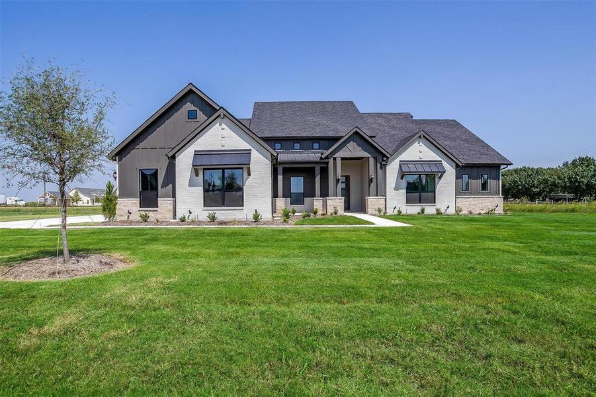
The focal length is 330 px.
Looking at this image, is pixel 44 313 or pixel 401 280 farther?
pixel 401 280

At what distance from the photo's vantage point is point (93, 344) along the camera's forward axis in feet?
12.0

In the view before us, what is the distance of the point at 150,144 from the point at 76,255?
556 inches

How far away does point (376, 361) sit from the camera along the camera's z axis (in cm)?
329

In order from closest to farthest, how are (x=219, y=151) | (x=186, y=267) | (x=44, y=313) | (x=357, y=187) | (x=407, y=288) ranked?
(x=44, y=313) → (x=407, y=288) → (x=186, y=267) → (x=219, y=151) → (x=357, y=187)

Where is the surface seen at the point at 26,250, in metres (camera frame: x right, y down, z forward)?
(-7.91, 1.52, 9.67)

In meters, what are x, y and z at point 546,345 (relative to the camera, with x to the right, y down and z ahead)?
(2.69, 1.59, 3.59)

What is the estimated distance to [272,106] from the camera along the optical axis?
28859 mm

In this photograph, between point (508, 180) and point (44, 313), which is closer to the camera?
point (44, 313)

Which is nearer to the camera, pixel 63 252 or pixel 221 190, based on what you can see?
pixel 63 252

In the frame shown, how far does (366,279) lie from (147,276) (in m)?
4.17

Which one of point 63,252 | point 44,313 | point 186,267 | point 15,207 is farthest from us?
point 15,207

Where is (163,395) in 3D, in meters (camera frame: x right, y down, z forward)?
(-1.14, 1.67, 2.80)

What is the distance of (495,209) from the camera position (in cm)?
2500

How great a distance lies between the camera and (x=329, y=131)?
24938mm

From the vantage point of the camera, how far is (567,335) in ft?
12.5

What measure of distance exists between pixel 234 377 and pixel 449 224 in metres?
15.2

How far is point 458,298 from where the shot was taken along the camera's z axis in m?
5.08

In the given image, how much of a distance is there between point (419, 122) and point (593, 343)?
29.7 meters

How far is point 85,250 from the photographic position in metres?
9.62

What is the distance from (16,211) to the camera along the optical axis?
37156 mm

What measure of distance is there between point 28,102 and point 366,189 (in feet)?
67.2

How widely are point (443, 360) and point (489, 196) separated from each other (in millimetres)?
25406
